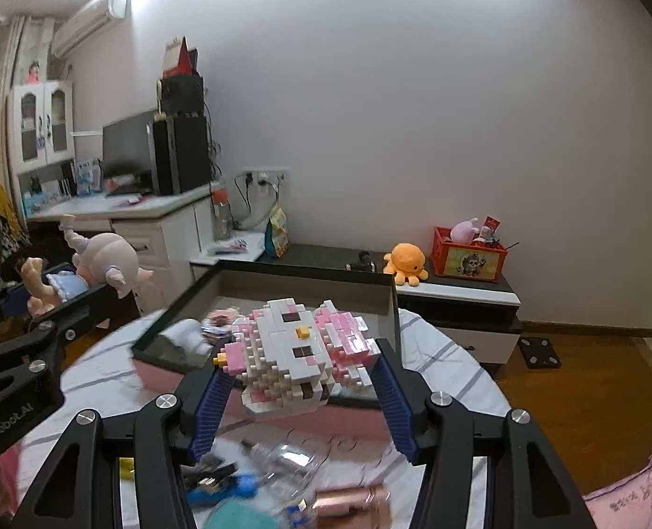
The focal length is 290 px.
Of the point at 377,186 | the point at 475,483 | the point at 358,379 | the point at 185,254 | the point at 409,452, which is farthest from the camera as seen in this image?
the point at 377,186

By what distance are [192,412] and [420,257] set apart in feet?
3.751

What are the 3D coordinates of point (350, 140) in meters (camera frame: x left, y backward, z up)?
(-0.118, -1.243, 0.568)

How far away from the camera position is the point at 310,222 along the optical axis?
1441 millimetres

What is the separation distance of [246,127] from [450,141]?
98.0 cm

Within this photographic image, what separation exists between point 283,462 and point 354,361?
6.79 inches

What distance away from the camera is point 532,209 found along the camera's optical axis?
1.189m

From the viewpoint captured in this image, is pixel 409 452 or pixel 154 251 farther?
pixel 154 251

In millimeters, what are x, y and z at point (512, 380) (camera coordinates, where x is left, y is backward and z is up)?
(-910, -1103, -541)

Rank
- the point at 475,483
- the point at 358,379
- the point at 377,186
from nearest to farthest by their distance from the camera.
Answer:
the point at 358,379 → the point at 475,483 → the point at 377,186

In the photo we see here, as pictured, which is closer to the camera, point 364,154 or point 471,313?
point 471,313

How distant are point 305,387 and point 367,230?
1.354 meters

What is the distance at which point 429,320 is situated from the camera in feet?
3.591

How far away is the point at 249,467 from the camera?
19.7cm

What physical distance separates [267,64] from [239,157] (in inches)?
20.19

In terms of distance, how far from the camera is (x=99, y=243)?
0.383 ft

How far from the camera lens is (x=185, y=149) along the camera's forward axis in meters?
1.127

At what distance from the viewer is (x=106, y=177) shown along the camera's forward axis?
1.355 meters

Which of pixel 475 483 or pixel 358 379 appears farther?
pixel 475 483

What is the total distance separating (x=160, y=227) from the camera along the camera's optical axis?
0.995m

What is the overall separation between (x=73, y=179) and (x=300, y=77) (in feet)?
6.319

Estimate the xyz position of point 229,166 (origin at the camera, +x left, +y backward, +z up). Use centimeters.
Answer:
(49.1, -139.0, 51.7)

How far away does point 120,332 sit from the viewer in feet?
1.105
